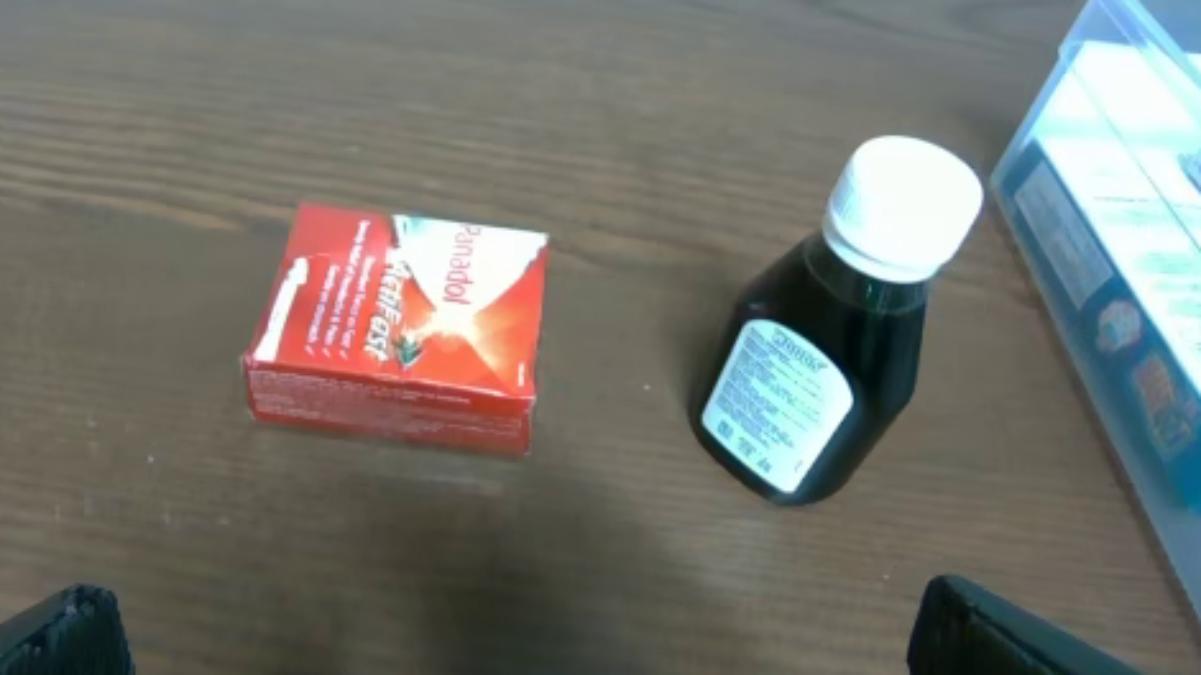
If the left and right halves of the photo were swapped, would the white cap at (905,203) end up in the right half?
A) yes
B) no
B) no
If both were moved onto an empty tray, which would take up less of its surface, the white cap at (905,203) or the red box at (394,354)?
A) the white cap
B) the red box
A) the white cap
Claim one: the white cap at (905,203) is bigger than the red box at (394,354). Claim two: the red box at (394,354) is bigger than the white cap at (905,203). Which claim is false, claim one or claim two?
A) claim two
B) claim one
B) claim one
